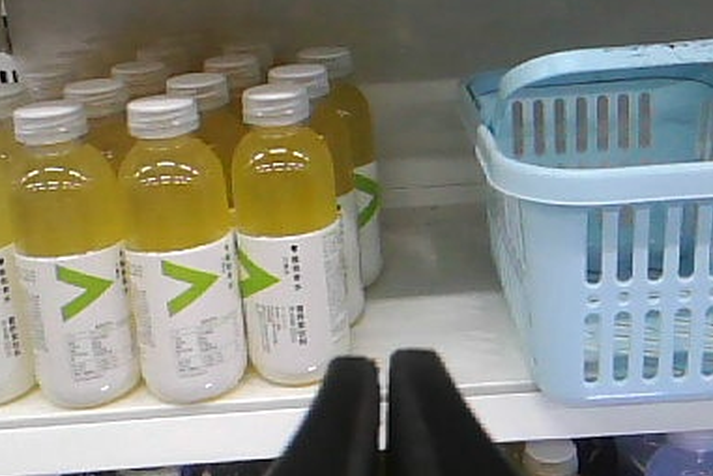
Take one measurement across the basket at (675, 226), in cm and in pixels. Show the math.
Physical size ≈ 20.3 cm
Edges: (657, 46), (693, 398)
Size in the image = √((693 - 657)² + (398 - 46)²) = 354 px
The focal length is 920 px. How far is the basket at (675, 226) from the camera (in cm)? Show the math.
Distance = focal length × physical size / size in the image = 920 × 20.3 / 354 = 52.8 cm
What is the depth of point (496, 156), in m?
0.50
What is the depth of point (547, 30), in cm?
85.1
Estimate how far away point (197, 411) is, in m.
0.57
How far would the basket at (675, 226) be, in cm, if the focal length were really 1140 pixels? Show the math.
Distance = focal length × physical size / size in the image = 1140 × 20.3 / 354 = 65.4 cm
